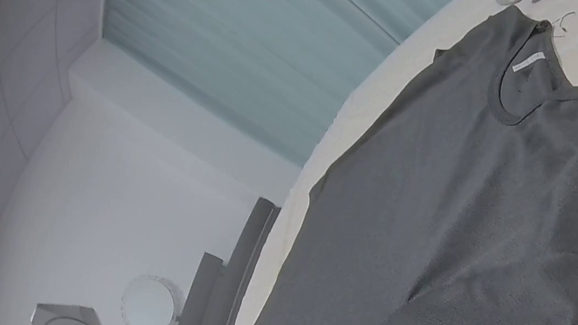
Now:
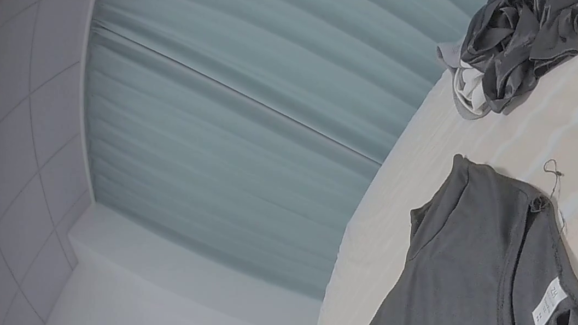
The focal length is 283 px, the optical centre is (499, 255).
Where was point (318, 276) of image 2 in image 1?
[307, 142]
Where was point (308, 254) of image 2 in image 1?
[302, 119]
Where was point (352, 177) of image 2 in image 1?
[371, 53]
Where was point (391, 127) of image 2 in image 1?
[423, 11]
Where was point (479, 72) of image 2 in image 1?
out of view
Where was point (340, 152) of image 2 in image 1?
[363, 22]
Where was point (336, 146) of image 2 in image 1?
[361, 15]
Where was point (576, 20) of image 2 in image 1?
out of view
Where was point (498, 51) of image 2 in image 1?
out of view
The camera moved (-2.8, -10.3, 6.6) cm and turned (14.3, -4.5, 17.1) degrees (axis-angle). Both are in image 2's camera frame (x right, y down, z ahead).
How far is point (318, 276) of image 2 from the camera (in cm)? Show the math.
Match in image 1: (307, 142)
Lens distortion: too large to triangulate
Depth by eye ≈ 224.0 cm
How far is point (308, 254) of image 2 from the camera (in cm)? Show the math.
Match in image 1: (302, 119)
Lens distortion: too large to triangulate
Depth by eye ≈ 205.1 cm
